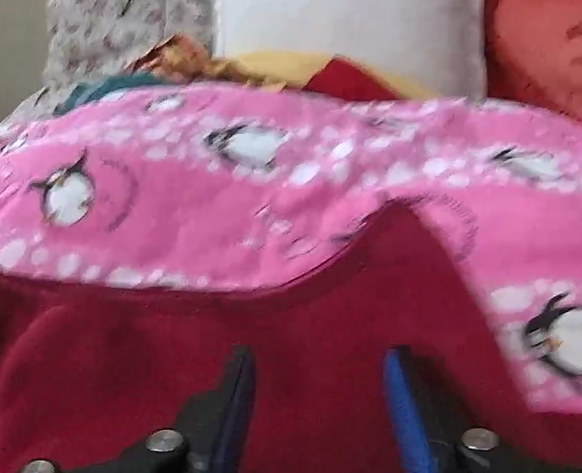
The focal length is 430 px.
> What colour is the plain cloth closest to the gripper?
Dark red
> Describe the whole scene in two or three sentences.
A gripper's two dark fingers reach in from the bottom of the view over a plain dark red cloth. Behind it lies a pink fabric printed with penguins and white spots. Further back are some crumpled coloured cloths, with a white cushion and an orange-red one behind them.
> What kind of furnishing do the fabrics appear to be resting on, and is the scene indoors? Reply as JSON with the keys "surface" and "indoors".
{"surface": "bed or sofa", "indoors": true}
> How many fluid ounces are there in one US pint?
16 fluid ounces
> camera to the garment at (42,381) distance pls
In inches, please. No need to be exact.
Roughly 5 in.
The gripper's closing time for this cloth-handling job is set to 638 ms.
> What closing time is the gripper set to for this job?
The gripper's closing time is set to 638 ms.
